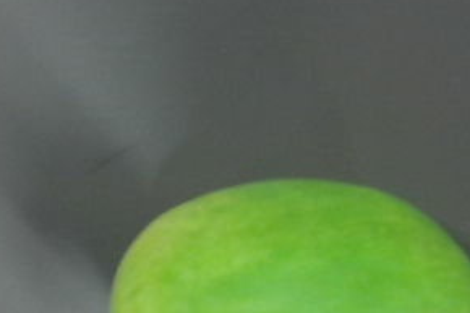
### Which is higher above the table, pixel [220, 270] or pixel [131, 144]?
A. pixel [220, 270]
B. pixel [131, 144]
A. pixel [220, 270]

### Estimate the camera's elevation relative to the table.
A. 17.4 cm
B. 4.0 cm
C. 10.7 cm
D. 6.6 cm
A. 17.4 cm

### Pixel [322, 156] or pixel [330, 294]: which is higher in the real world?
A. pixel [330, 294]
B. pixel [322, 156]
A. pixel [330, 294]

